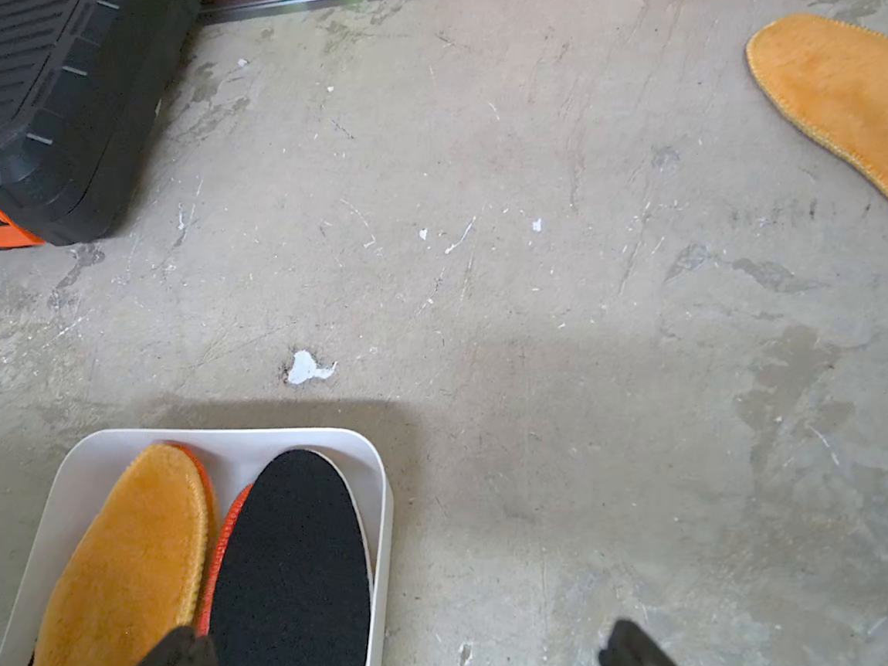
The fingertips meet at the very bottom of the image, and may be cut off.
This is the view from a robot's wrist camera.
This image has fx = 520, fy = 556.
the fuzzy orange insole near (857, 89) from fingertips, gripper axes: 26 centimetres to the right, then 8 centimetres up, then 27 centimetres forward
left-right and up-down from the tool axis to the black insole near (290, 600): 5 centimetres to the left, then 11 centimetres down
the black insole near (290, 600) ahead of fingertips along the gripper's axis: 10 centimetres
